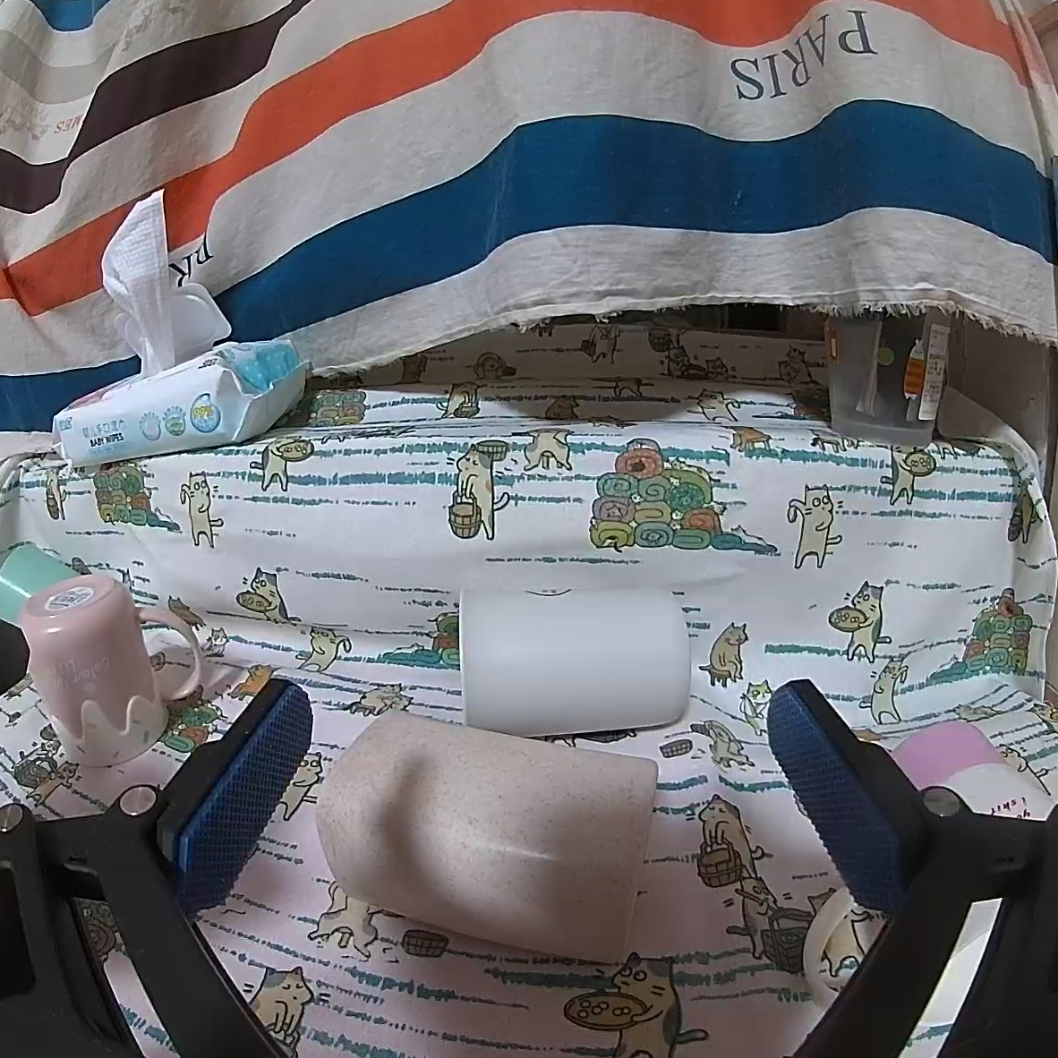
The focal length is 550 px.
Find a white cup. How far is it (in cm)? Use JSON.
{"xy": [578, 661], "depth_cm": 25.1}
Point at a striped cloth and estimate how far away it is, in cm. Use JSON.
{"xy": [405, 135], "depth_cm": 29.0}
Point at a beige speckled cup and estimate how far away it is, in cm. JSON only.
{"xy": [484, 834], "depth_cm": 14.2}
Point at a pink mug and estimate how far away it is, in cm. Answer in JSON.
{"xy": [91, 669], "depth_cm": 21.2}
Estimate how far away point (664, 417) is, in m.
0.361
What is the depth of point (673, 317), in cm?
43.8
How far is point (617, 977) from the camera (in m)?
0.140
